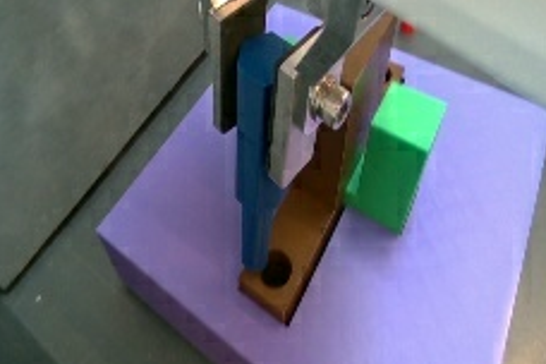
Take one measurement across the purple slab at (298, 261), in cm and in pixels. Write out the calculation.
True size ≈ 24.2 cm
Edge pixels: (103, 221), (511, 306)
Apparent size = √((511 − 103)² + (306 − 221)²) = 417 px
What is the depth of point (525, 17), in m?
0.055
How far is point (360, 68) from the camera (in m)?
0.177
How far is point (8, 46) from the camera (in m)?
0.299
